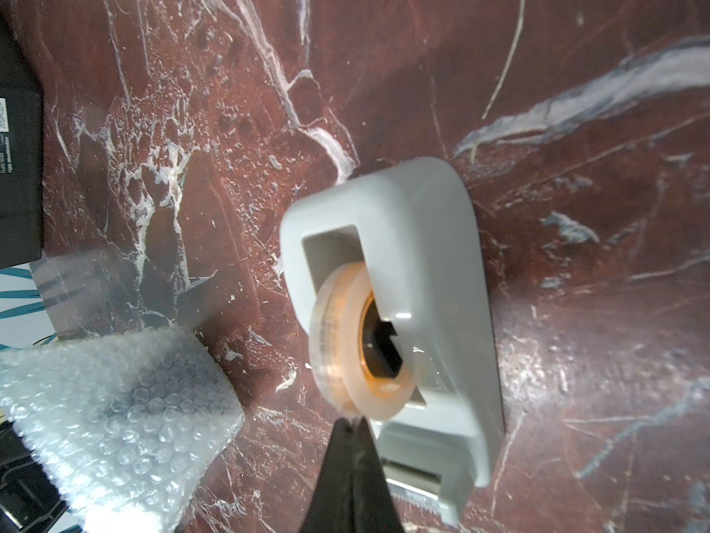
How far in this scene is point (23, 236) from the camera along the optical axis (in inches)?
17.09

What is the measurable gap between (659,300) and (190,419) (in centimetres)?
24.2

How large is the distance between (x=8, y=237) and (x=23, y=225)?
2.5cm

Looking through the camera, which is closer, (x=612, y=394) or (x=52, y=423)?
(x=612, y=394)

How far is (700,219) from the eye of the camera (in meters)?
0.08

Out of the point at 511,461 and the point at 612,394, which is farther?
the point at 511,461

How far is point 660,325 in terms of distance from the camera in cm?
9.4

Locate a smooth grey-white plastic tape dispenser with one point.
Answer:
[432, 222]

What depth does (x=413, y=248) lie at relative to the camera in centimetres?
7.9

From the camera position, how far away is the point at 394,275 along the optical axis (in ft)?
0.27

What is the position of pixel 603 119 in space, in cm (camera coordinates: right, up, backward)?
(7.2, 4.0, -8.8)

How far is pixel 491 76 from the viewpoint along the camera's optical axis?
9.9cm

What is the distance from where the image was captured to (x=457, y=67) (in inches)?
4.08

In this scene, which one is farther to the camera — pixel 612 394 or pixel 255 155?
pixel 255 155

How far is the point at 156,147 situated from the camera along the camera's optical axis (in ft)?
0.72

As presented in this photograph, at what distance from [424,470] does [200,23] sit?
23.1cm

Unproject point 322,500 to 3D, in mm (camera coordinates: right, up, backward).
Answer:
(-7, -47, -65)

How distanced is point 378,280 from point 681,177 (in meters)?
0.09
